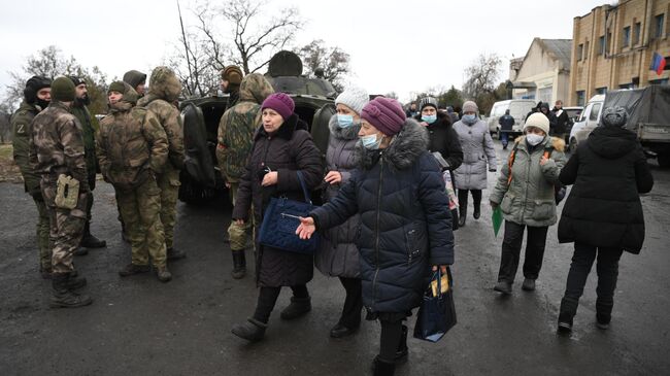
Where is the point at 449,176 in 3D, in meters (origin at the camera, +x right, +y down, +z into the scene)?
(0.97, -0.10, 4.26)

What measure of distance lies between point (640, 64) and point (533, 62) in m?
19.8

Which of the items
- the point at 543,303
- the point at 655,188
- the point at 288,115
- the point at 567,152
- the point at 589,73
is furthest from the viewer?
the point at 589,73

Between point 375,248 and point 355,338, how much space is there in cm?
112

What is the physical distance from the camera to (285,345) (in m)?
3.50

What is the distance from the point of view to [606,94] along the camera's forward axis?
617 inches

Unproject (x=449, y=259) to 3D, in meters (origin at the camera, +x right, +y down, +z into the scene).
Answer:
(0.61, 0.38, 2.66)

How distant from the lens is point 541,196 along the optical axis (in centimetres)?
427

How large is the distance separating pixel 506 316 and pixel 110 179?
12.0ft

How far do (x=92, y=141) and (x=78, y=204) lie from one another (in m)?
1.76

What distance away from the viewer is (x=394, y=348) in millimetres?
2861

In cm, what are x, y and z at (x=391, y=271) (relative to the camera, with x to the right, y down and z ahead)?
(31, 46, 276)

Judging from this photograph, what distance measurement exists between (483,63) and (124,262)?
2404 inches

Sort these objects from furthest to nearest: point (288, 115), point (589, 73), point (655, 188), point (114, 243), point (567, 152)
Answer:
1. point (589, 73)
2. point (567, 152)
3. point (655, 188)
4. point (114, 243)
5. point (288, 115)

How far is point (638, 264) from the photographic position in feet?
17.5

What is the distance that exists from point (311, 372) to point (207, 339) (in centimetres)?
89

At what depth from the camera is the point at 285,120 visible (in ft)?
11.7

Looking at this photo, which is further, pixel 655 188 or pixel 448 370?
pixel 655 188

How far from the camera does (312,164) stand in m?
3.55

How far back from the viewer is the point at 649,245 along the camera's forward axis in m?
6.08

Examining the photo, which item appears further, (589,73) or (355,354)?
(589,73)

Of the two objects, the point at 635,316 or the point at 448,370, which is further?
the point at 635,316

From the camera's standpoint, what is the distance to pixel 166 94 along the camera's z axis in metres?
5.21
